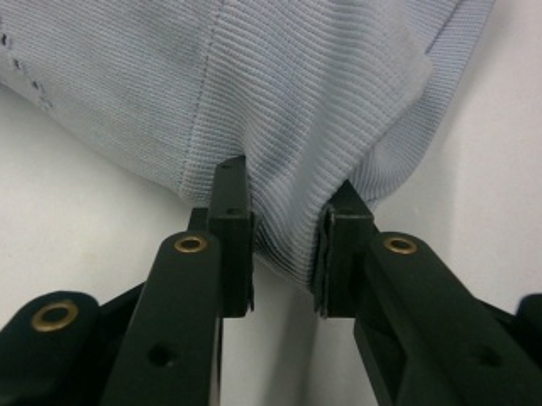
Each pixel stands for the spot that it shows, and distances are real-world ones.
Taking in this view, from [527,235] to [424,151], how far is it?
37 millimetres

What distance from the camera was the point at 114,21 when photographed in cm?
9.6

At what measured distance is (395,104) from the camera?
87 mm

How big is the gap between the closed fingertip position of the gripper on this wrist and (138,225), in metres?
0.05

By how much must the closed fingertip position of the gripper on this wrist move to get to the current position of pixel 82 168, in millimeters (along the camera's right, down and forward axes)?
(-71, -14, 16)

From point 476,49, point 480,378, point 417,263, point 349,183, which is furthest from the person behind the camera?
point 476,49

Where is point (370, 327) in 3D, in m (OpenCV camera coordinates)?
(0.020, 0.026, 0.077)

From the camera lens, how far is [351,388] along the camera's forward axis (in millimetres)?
94

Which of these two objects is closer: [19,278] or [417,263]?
[417,263]

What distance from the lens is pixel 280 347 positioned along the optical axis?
99mm

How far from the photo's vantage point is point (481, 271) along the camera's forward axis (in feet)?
0.34

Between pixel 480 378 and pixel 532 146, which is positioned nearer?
pixel 480 378

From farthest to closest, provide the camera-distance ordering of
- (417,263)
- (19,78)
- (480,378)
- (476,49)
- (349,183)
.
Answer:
(476,49) > (19,78) > (349,183) > (417,263) > (480,378)

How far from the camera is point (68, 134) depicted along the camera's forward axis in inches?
5.29

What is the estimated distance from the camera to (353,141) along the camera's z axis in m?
0.09

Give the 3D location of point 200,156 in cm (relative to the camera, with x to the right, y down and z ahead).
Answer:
(-2.0, -1.3, 10.1)

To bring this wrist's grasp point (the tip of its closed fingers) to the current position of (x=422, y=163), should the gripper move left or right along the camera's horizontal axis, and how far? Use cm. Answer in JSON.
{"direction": "right", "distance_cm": 4.4}

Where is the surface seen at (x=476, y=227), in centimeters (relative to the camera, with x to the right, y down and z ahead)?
(5.9, 0.7, 11.0)

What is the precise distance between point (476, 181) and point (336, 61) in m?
0.06

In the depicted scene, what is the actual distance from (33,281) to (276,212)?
0.267 ft

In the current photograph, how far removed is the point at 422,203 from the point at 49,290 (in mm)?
117

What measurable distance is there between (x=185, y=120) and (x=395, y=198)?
0.06 metres

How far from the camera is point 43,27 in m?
0.10

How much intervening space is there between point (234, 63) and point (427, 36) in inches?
2.41

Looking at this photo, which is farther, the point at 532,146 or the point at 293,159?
the point at 532,146

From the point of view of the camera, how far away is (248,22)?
0.284 feet

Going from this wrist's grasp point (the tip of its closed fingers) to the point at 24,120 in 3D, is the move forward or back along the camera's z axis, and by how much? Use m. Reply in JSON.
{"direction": "forward", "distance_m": 0.027}
